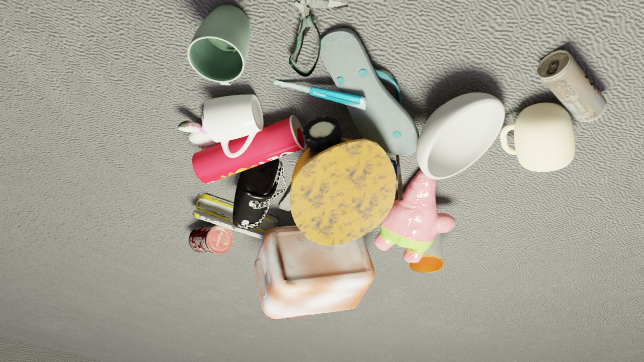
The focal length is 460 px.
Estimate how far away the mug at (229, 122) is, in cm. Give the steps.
Edges: (232, 95), (232, 158)
Actual size across the line of sight ≈ 11.6 cm
Size in the image = 158 − 95 = 63 px
Distance = focal length × actual size ÷ size in the image = 460 × 11.6 ÷ 63 = 84.7 cm
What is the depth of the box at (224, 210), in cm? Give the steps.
Edges: (196, 201), (275, 226)
Actual size across the line of sight ≈ 20.7 cm
Size in the image = √((275 − 196)² + (226 − 201)²) = 83 px
Distance = focal length × actual size ÷ size in the image = 460 × 20.7 ÷ 83 = 114.7 cm
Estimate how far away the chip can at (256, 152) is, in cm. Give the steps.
Edges: (194, 171), (302, 130)
Actual size across the line of sight ≈ 22.7 cm
Size in the image = √((302 − 194)² + (171 − 130)²) = 116 px
Distance = focal length × actual size ÷ size in the image = 460 × 22.7 ÷ 116 = 90.0 cm
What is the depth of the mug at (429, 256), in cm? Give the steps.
Edges: (440, 235), (409, 267)
Actual size across the line of sight ≈ 10.7 cm
Size in the image = √((440 − 409)² + (267 − 235)²) = 45 px
Distance = focal length × actual size ÷ size in the image = 460 × 10.7 ÷ 45 = 109.4 cm
